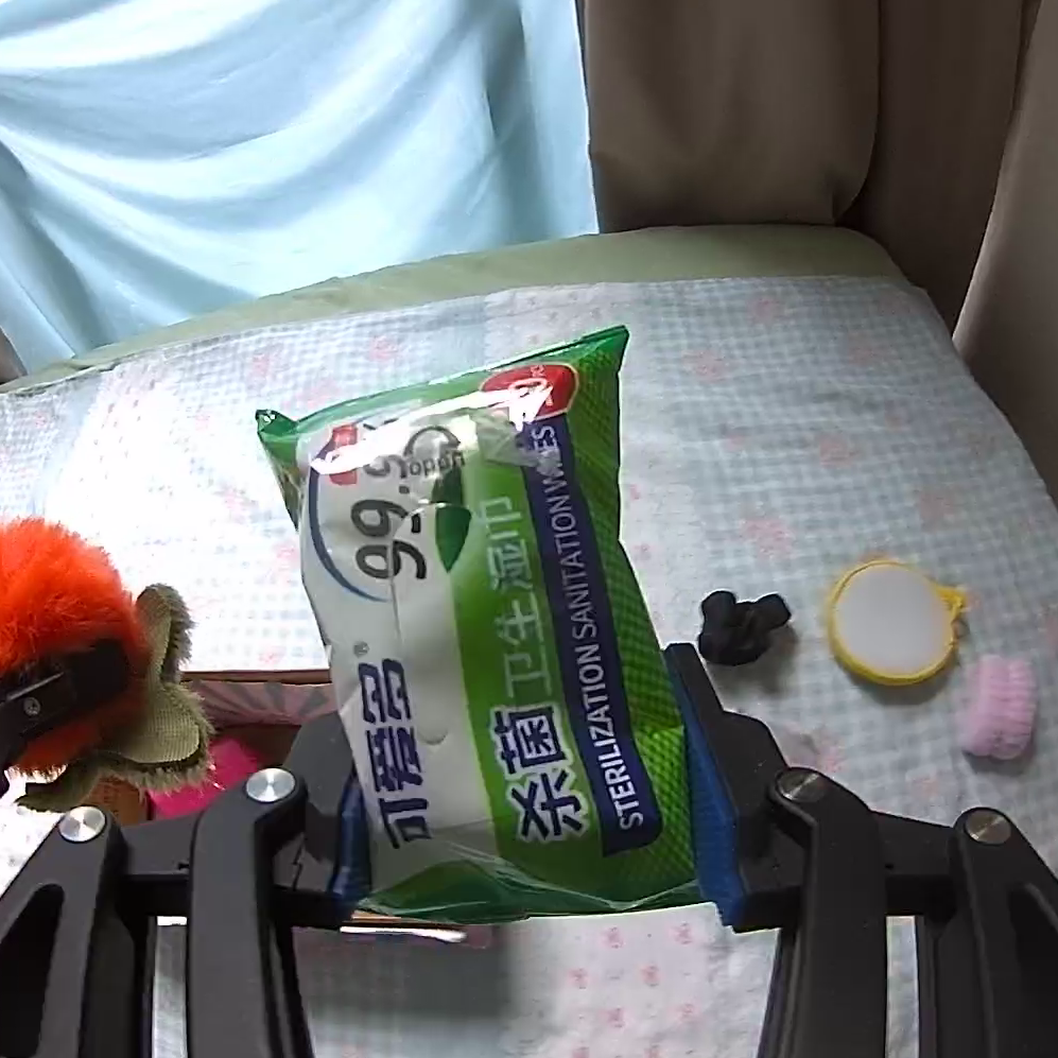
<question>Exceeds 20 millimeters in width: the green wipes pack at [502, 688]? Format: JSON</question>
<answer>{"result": true}</answer>
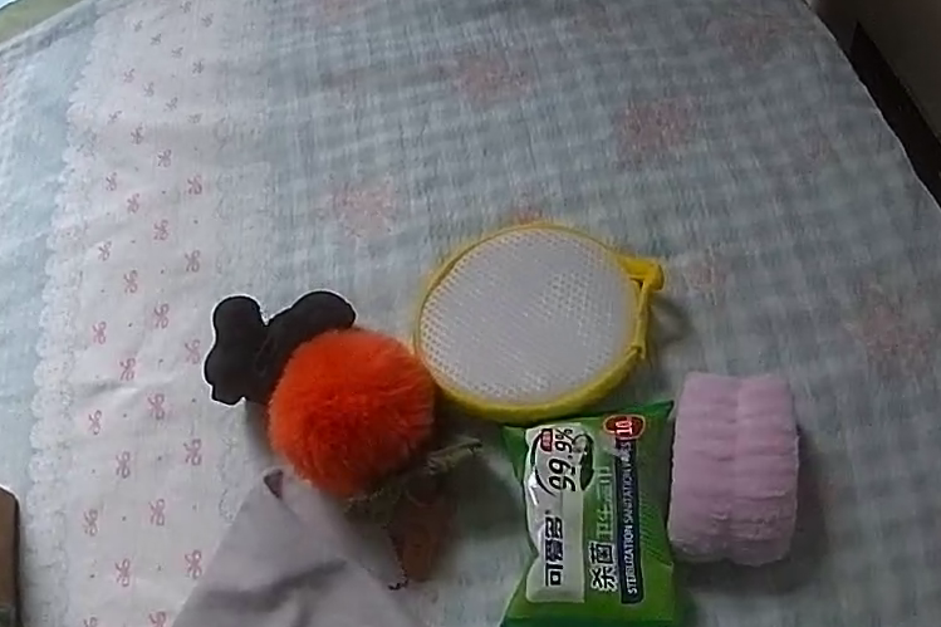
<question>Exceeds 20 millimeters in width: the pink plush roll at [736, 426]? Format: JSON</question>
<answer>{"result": true}</answer>
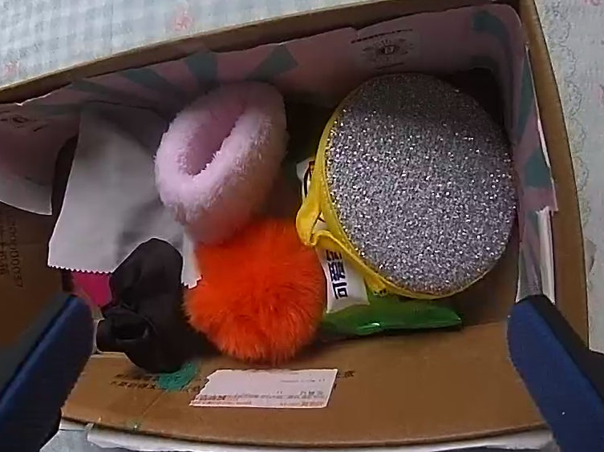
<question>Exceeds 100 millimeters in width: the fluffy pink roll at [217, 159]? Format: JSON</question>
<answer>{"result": false}</answer>
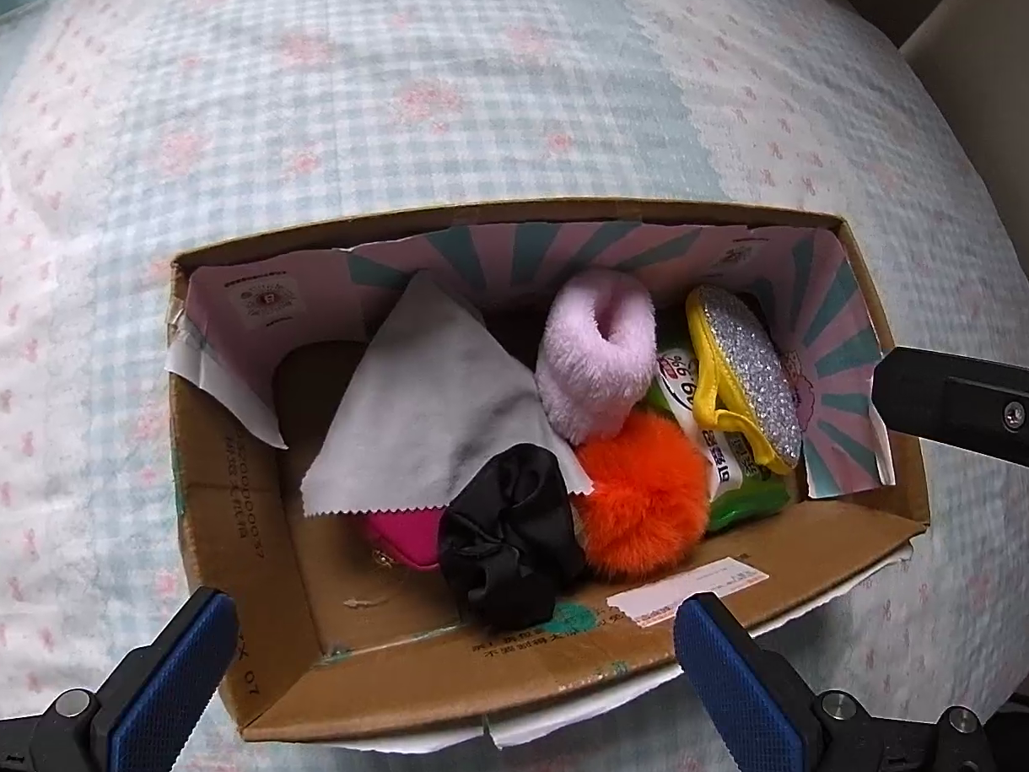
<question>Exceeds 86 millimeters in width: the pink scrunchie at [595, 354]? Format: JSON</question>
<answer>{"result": false}</answer>
